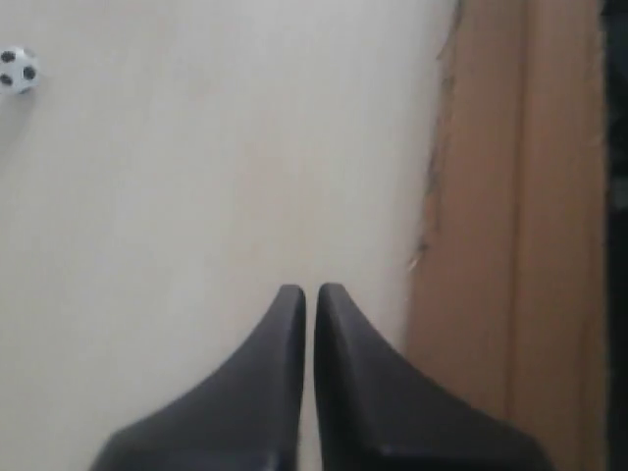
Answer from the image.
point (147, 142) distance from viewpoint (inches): 15.9
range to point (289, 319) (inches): 3.8
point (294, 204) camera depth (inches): 15.1
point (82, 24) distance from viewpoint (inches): 17.6
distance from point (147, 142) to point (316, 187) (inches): 5.8
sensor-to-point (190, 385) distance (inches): 13.2
